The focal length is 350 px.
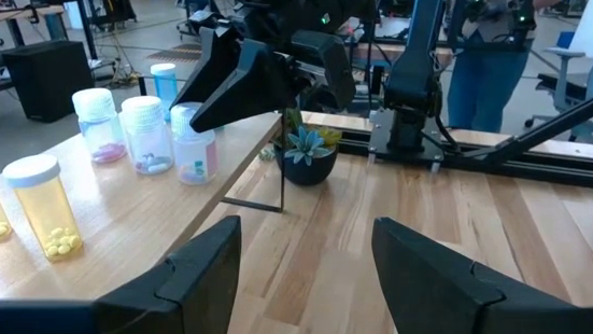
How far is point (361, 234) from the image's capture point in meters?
0.47

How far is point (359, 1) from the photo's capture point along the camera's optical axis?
0.957ft

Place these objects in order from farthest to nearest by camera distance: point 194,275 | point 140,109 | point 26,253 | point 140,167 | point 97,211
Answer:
point 140,167
point 140,109
point 97,211
point 26,253
point 194,275

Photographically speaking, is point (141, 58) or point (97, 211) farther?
point (141, 58)

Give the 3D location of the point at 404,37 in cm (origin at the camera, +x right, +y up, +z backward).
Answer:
(49.2, 59.5, -162.6)

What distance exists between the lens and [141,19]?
5.38m

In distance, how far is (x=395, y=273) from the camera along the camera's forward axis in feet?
0.30

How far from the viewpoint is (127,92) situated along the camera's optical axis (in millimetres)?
3482

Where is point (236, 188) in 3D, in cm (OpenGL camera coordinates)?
(-9.8, -3.4, -55.9)

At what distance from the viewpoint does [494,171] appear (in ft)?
1.99

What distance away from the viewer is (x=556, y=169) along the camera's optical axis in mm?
589

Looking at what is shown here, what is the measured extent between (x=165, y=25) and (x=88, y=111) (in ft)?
19.77

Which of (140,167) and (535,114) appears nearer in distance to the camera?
(140,167)

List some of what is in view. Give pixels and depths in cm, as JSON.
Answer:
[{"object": "table", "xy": [495, 256], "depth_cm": 43.3}]

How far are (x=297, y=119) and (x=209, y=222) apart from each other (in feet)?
0.65

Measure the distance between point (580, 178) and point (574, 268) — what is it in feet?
0.75

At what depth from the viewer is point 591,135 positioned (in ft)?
8.70

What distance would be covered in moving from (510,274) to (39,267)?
0.46 m
